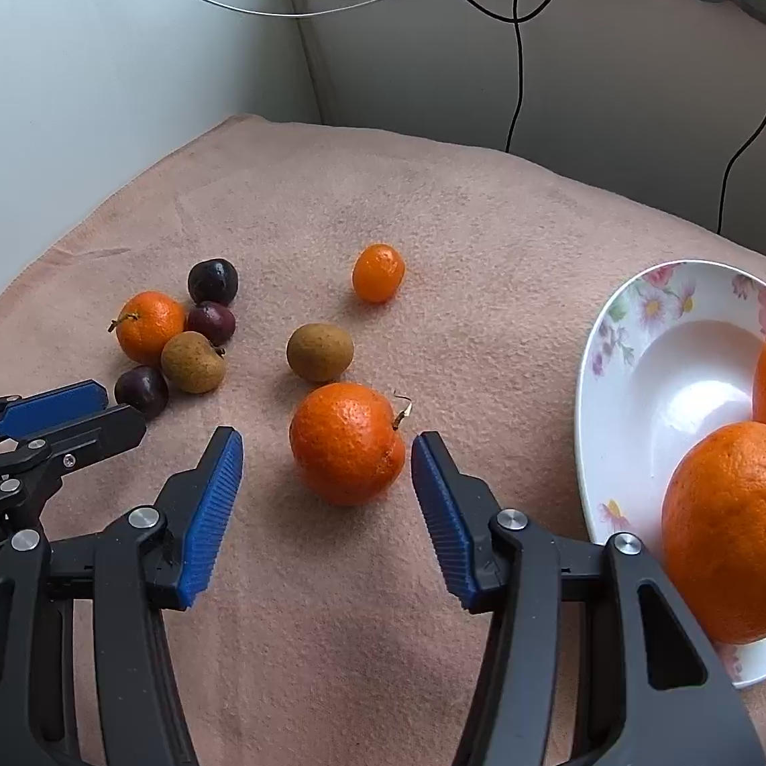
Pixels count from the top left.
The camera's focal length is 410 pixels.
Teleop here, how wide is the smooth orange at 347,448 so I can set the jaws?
3.4 cm
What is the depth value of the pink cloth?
10.3 cm
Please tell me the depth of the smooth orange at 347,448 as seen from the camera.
12.0 cm
